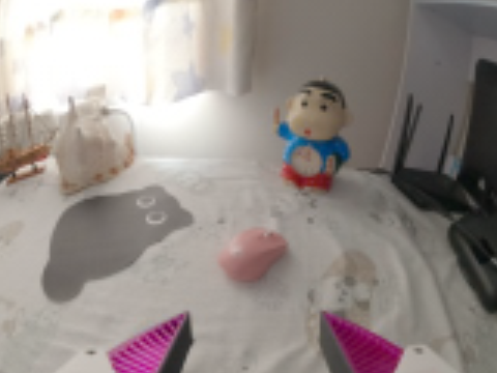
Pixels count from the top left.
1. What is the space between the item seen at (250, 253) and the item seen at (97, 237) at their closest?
10.7 cm.
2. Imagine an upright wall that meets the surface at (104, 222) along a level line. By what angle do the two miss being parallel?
88 deg.
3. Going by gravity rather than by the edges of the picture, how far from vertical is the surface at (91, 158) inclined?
2 deg.
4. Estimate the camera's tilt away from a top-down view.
59 deg.
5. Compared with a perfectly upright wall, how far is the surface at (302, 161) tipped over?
1 deg.
